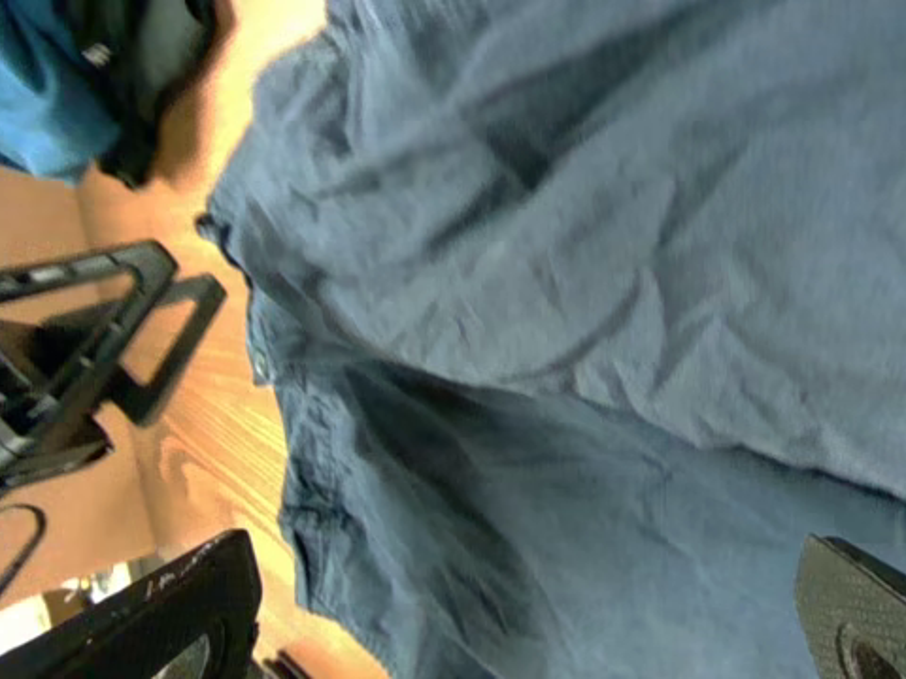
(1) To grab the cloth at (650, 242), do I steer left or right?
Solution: Right
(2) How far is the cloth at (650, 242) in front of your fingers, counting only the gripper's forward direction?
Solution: 3.2 inches
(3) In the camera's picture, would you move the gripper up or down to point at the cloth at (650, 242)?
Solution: Up
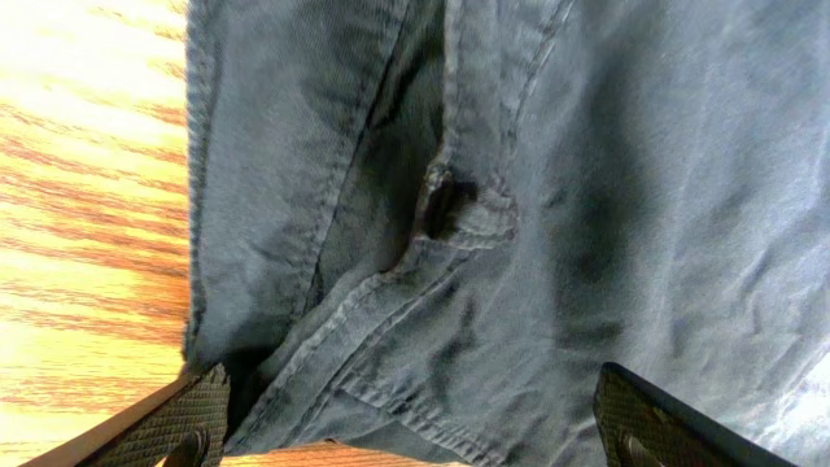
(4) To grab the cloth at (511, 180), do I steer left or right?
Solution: Right
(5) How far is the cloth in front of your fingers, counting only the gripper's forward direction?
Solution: 1.5 inches
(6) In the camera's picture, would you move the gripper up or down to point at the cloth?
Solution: Up
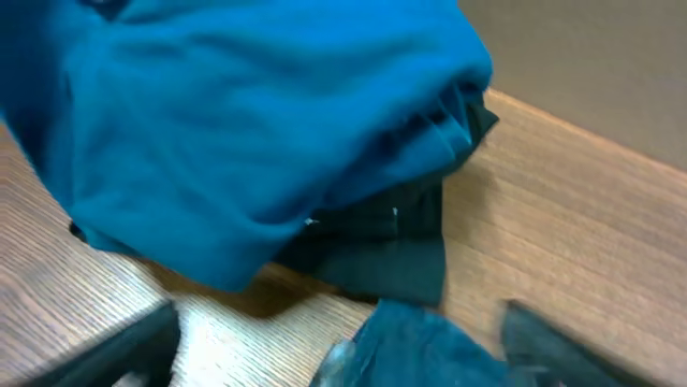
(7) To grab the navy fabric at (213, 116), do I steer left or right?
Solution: Left
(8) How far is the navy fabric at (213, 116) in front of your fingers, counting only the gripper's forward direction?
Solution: 3.9 inches
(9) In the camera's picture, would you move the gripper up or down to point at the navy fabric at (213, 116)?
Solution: Up
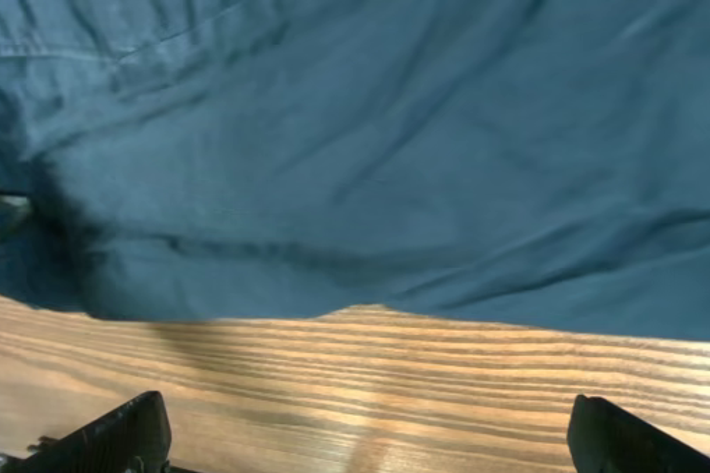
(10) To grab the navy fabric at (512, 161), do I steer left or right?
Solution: Right
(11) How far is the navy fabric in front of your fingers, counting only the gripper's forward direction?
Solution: 5.4 inches
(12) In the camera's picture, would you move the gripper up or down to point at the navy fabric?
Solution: Up
